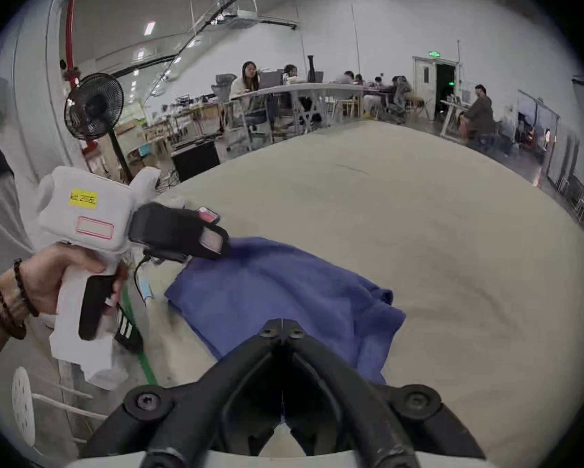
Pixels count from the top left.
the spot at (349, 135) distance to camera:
2.7 feet.
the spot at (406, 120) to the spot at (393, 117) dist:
2.4 feet.
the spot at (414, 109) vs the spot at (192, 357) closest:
The spot at (192, 357).
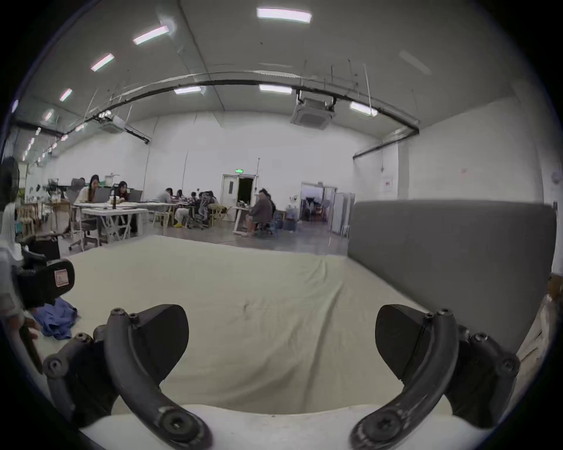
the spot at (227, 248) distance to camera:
4.4 feet.
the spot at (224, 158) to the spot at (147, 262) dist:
23.3 feet.
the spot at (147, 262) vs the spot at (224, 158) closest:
The spot at (147, 262).
